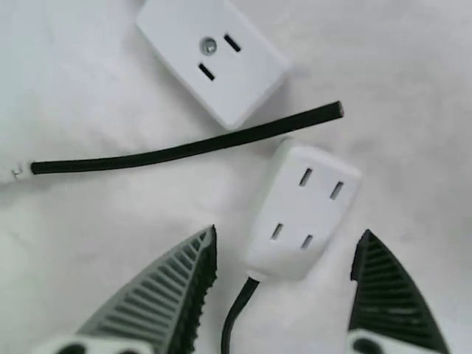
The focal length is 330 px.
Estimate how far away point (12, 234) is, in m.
0.144
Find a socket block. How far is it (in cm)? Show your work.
Pixel: (304, 210)
Opposite edges: (258, 202), (332, 234)
Apparent size = √((332 − 258)² + (234 − 202)²) = 81 px
True size ≈ 3.2 cm
Distance = focal length × true size / apparent size = 330 × 3.2 / 81 = 13.0 cm
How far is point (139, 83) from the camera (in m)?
0.119
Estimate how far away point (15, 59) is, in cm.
12.0
